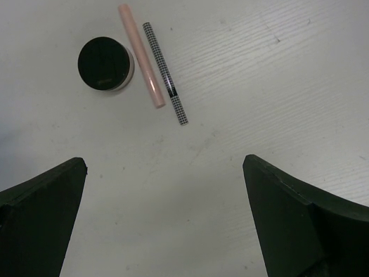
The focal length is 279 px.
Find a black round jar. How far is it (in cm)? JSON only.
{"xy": [105, 62], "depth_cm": 32.1}
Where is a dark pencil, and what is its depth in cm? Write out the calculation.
Location: (166, 73)
Edge pixels: (145, 22), (184, 124)
Size in the image = sqrt((184 - 145)**2 + (124 - 22)**2) = 109 px
True size ~ 13.0 cm
Distance from the camera = focal length * true size / size in the image = 279 * 13.0 / 109 = 33.3 cm
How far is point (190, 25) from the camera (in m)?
0.33
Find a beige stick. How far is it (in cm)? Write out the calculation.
Location: (142, 56)
Edge pixels: (122, 4), (161, 106)
Size in the image = sqrt((161 - 122)**2 + (106 - 4)**2) = 109 px
True size ~ 13.4 cm
Distance from the camera = focal length * true size / size in the image = 279 * 13.4 / 109 = 34.3 cm
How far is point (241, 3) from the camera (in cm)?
31.6
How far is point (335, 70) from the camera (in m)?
0.30
